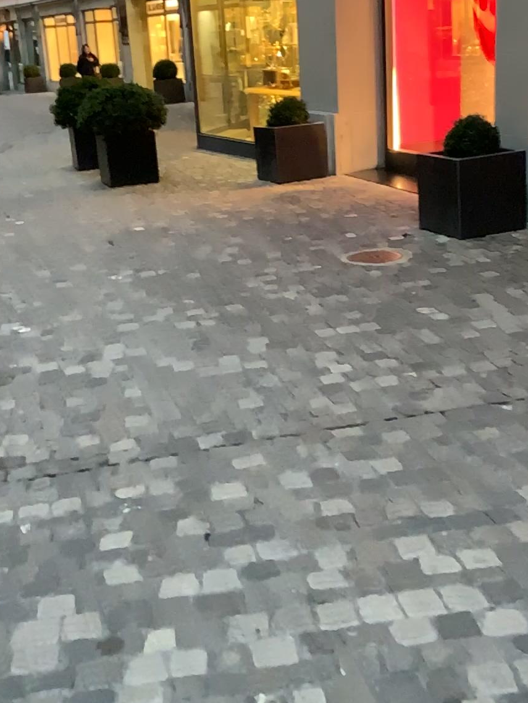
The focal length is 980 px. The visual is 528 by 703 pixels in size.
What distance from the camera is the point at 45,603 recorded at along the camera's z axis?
2435 mm

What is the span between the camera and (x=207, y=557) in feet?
8.48

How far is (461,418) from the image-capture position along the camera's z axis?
132 inches

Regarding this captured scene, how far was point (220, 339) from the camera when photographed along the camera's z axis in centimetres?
436

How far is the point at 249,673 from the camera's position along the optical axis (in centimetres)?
210

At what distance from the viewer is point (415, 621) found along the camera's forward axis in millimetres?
2234

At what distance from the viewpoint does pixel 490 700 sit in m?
1.96

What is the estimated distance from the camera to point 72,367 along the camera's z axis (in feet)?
13.7

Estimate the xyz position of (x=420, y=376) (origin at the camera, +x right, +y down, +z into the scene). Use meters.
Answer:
(0.60, 0.10, 3.76)

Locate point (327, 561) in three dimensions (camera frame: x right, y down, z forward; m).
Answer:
(0.16, 0.53, 2.52)

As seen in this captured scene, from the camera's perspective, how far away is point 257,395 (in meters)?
3.69

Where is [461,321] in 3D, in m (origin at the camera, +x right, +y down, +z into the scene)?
(0.89, -0.13, 4.37)
